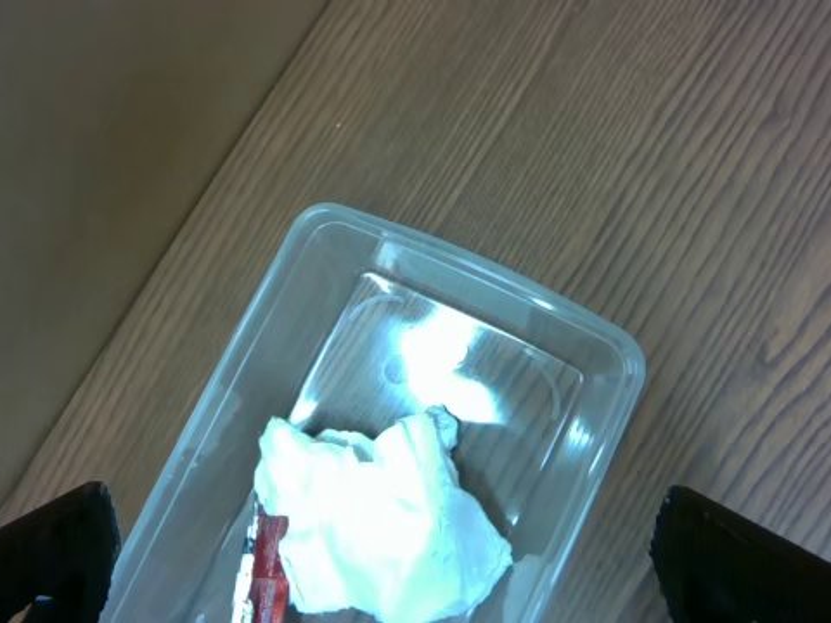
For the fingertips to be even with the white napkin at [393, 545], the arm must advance 15.9 centimeters.
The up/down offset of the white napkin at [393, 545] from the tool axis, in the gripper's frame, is 17.9 centimeters down.
